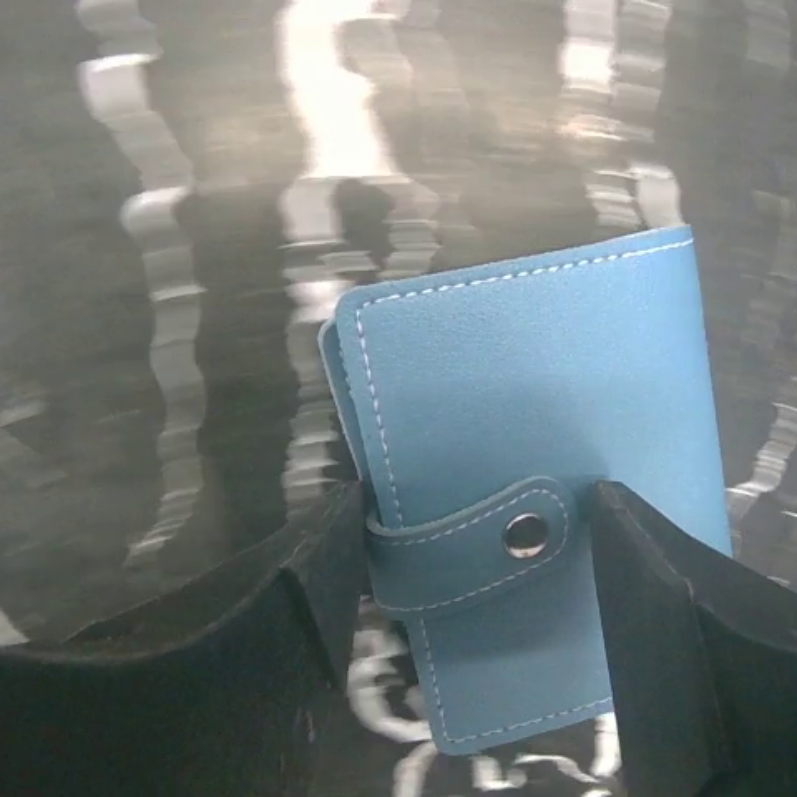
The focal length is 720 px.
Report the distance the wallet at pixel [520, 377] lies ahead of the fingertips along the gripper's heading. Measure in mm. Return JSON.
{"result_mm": 14}
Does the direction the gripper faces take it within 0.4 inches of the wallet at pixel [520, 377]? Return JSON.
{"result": false}
